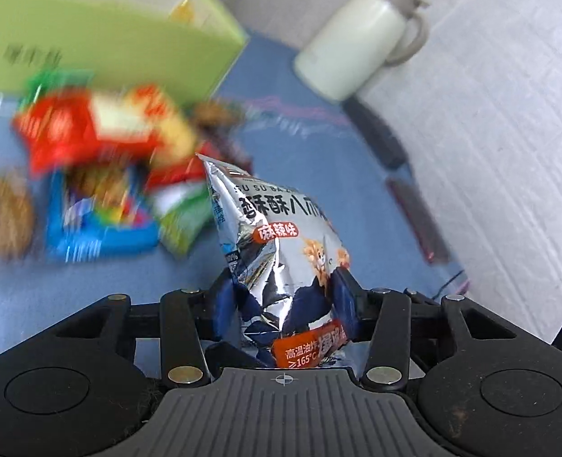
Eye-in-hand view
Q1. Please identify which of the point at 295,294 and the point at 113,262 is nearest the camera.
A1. The point at 295,294.

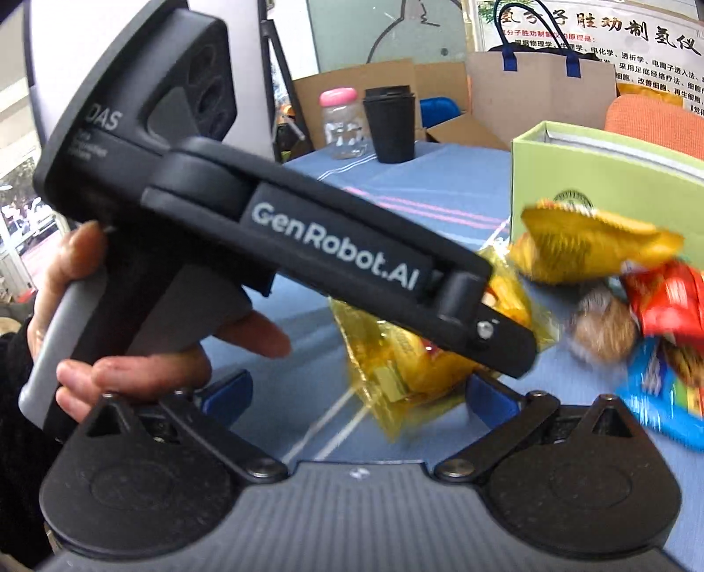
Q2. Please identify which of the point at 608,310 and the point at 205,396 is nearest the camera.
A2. The point at 205,396.

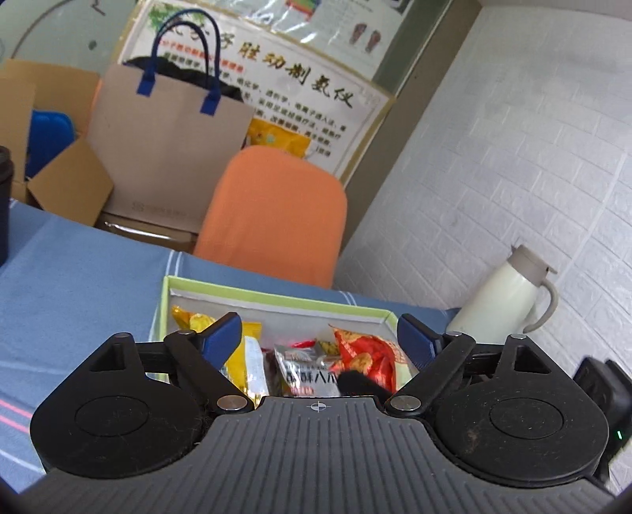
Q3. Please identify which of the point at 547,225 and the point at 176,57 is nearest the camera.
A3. The point at 547,225.

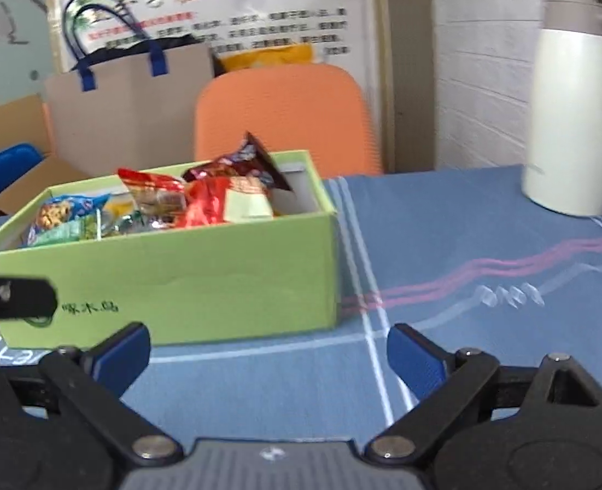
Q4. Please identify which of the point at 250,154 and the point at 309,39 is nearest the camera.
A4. The point at 250,154.

